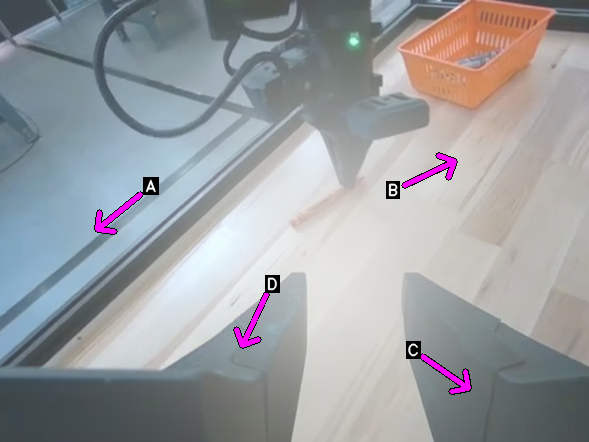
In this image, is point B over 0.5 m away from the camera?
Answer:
No
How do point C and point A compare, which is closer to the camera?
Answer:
point C
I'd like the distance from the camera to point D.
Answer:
Point D sits about 0.065 m away.
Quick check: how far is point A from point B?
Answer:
Just about 1.898 m.
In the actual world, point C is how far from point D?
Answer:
My estimate is 0.039 m.
